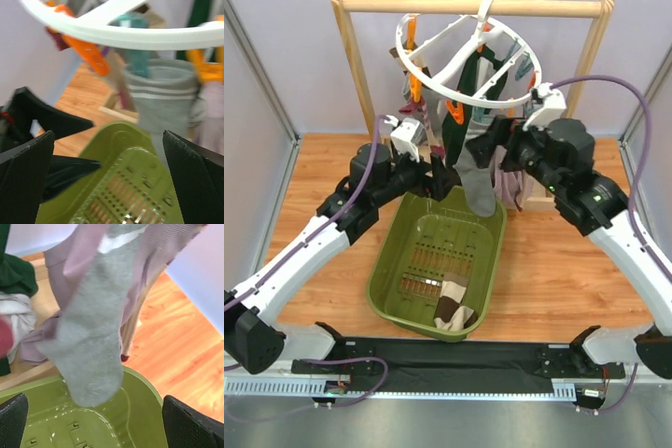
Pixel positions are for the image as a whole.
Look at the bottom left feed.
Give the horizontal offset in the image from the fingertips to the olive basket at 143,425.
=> Right 7.2 centimeters.
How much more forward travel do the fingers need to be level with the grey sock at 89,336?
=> 9.7 centimeters.
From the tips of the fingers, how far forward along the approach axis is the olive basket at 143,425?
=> 10.2 centimeters.
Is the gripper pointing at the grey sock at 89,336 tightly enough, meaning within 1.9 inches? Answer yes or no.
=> Yes.
